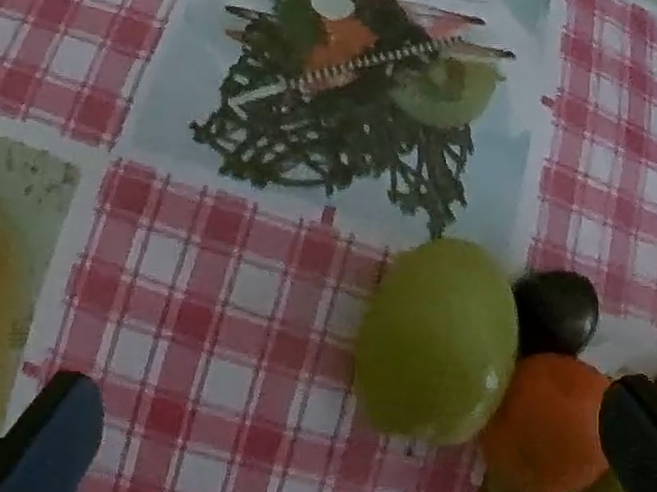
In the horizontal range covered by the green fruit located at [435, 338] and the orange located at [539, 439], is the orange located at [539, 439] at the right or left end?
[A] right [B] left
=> A
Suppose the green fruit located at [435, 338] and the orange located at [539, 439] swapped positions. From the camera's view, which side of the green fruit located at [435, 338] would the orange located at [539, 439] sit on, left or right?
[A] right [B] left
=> B
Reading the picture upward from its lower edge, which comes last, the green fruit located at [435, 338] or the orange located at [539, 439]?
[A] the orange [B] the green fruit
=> B
